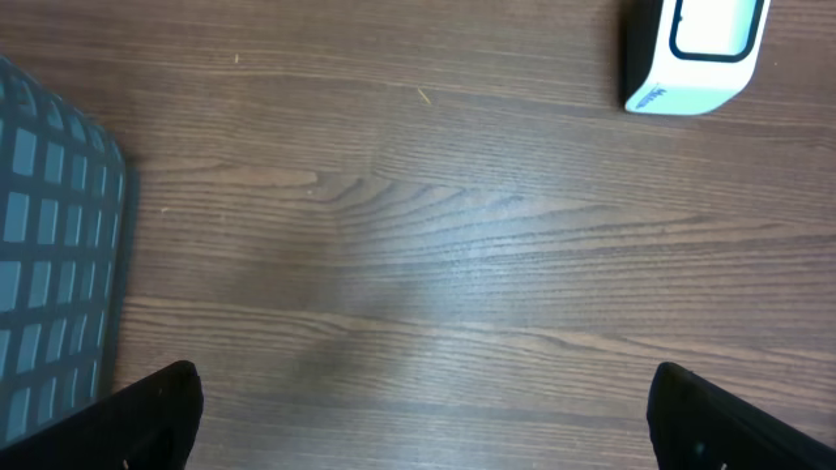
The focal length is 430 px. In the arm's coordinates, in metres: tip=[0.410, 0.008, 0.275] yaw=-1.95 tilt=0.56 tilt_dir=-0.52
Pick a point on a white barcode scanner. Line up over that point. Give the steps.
White barcode scanner: pixel (692, 39)
Where the gripper would land: (390, 306)
Gap right in the image ~ 0.242 m
Gap up in the image ~ 0.222 m
Image right, in the arm's axes = (cos(yaw), sin(yaw)) = (cos(-1.95), sin(-1.95)) = (-0.370, -0.929)
Image up, in the arm's axes = (-sin(yaw), cos(yaw)) = (0.929, -0.370)
Move = gap right * image right + gap up * image up = 0.242 * (-0.370, -0.929) + 0.222 * (0.929, -0.370) = (0.117, -0.307) m
Goal = tip + move = (0.410, 0.008) + (0.117, -0.307) = (0.527, -0.299) m
Distance to move = sqrt(0.117**2 + (-0.307)**2) = 0.329 m
Lined up before moving (within 0.02 m)? 0.329 >= 0.02, so no
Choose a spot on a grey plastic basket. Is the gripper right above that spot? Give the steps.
Grey plastic basket: pixel (62, 163)
Where the gripper would land: (390, 306)
Gap right in the image ~ -0.212 m
Gap up in the image ~ 0.095 m
Image right, in the arm's axes = (cos(yaw), sin(yaw)) = (cos(-1.95), sin(-1.95)) = (-0.370, -0.929)
Image up, in the arm's axes = (-sin(yaw), cos(yaw)) = (0.929, -0.370)
Move = gap right * image right + gap up * image up = -0.212 * (-0.370, -0.929) + 0.095 * (0.929, -0.370) = (0.167, 0.162) m
Goal = tip + move = (0.410, 0.008) + (0.167, 0.162) = (0.577, 0.170) m
Distance to move = sqrt(0.167**2 + 0.162**2) = 0.233 m
Lined up (within 0.02 m)? 0.233 >= 0.02, so no
